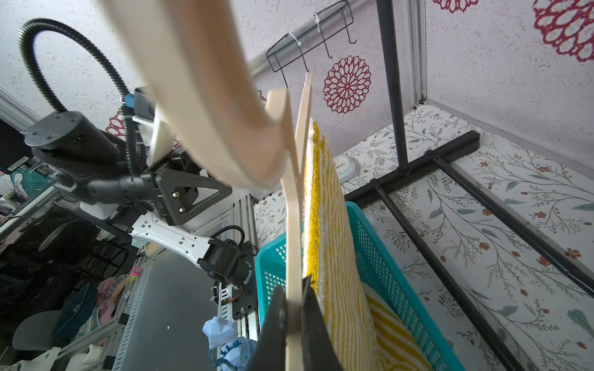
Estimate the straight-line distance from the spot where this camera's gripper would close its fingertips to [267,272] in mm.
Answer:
413

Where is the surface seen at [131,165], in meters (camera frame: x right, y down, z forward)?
(-0.187, -0.017, 0.238)

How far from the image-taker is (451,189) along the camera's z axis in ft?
1.62

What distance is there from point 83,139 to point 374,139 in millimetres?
714

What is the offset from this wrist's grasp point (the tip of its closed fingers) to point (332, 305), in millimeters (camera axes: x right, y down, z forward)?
(24, 24, 39)

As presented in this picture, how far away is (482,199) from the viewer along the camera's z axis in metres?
0.43

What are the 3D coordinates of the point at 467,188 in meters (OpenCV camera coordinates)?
(0.380, 0.013, 0.456)

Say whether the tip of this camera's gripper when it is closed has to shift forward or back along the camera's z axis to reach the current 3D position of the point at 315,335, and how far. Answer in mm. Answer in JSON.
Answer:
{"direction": "back", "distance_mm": 29}

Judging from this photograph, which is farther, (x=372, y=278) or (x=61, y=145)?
(x=372, y=278)

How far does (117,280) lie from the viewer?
128.1 centimetres

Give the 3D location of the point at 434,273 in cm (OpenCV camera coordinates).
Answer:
(27.5, 16.9, 40.8)

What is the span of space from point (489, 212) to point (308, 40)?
22.87 inches

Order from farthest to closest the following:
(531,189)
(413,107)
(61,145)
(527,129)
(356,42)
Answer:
(413,107)
(356,42)
(527,129)
(531,189)
(61,145)

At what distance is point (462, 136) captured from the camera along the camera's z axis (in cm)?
52.6

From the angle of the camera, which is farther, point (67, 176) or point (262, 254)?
point (262, 254)

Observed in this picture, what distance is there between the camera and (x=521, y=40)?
425 millimetres

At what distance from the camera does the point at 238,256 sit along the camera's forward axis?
0.54 meters

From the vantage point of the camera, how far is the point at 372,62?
670 millimetres

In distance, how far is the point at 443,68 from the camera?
2.064 feet

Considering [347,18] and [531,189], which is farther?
[347,18]

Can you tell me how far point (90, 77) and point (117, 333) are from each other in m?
0.74

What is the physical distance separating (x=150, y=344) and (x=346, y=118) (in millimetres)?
910

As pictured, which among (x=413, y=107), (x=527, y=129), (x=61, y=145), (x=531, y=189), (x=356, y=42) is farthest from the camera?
(x=413, y=107)

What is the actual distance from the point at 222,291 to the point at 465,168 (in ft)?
2.34

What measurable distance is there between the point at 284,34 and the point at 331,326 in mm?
637

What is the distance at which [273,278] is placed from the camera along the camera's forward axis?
1.591 feet

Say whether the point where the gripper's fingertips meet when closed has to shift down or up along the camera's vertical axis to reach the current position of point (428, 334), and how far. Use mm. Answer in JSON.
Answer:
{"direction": "down", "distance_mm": 148}
